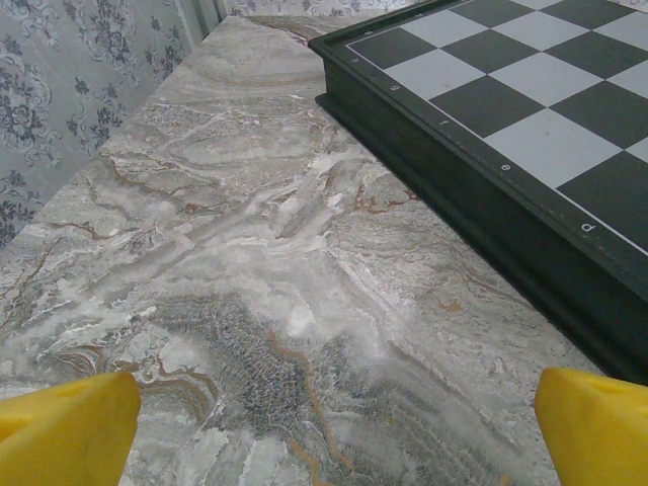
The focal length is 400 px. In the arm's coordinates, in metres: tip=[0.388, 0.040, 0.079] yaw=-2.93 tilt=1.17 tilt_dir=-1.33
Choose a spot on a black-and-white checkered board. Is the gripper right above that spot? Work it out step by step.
Black-and-white checkered board: pixel (507, 122)
Where the gripper would land: (346, 459)
Gap right in the image ≈ 0.080 m
Gap up in the image ≈ 0.129 m
Image right, in the arm's axes = (cos(yaw), sin(yaw)) = (cos(-2.93), sin(-2.93)) = (-0.978, -0.210)
Image up, in the arm's axes = (-sin(yaw), cos(yaw)) = (0.210, -0.978)
Move = gap right × image right + gap up × image up = 0.080 × (-0.978, -0.210) + 0.129 × (0.210, -0.978) = (-0.051, -0.143) m
Goal = tip + move = (0.388, 0.040) + (-0.051, -0.143) = (0.337, -0.103) m
Length of the move = √((-0.051)² + (-0.143)²) = 0.152 m
Lined up (within 0.02 m)? 0.152 ≥ 0.02, so no
